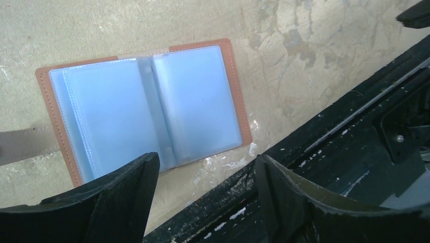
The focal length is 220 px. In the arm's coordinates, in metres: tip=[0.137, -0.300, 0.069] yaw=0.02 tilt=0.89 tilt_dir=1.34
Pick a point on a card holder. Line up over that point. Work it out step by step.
Card holder: pixel (144, 109)
Going straight down, the gripper lands at: (192, 150)
Offset right in the picture ≈ -0.040 m
Offset up in the picture ≈ 0.036 m
Picture right, in the arm's axes = (cos(yaw), sin(yaw)) = (cos(0.02), sin(0.02)) = (1.000, 0.020)
Picture up, in the arm's axes = (-sin(yaw), cos(yaw)) = (-0.020, 1.000)
Move = offset right × picture right + offset up × picture up = -0.040 × (1.000, 0.020) + 0.036 × (-0.020, 1.000) = (-0.041, 0.035) m
New position = tip + move = (0.137, -0.300) + (-0.041, 0.035) = (0.096, -0.265) m
Length of the move = √((-0.041)² + 0.035²) = 0.054 m
Lined up before the move (within 0.02 m)? 0.054 ≥ 0.02, so no
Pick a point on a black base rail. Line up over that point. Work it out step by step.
Black base rail: pixel (329, 152)
Going straight down, the gripper lands at: (192, 150)
Offset right in the picture ≈ 0.165 m
Offset up in the picture ≈ -0.007 m
Picture right, in the arm's axes = (cos(yaw), sin(yaw)) = (cos(0.02), sin(0.02)) = (1.000, 0.020)
Picture up, in the arm's axes = (-sin(yaw), cos(yaw)) = (-0.020, 1.000)
Move = offset right × picture right + offset up × picture up = 0.165 × (1.000, 0.020) + (-0.007) × (-0.020, 1.000) = (0.165, -0.004) m
New position = tip + move = (0.137, -0.300) + (0.165, -0.004) = (0.302, -0.304) m
Length of the move = √(0.165² + (-0.004)²) = 0.165 m
Lined up before the move (within 0.02 m)? 0.165 ≥ 0.02, so no
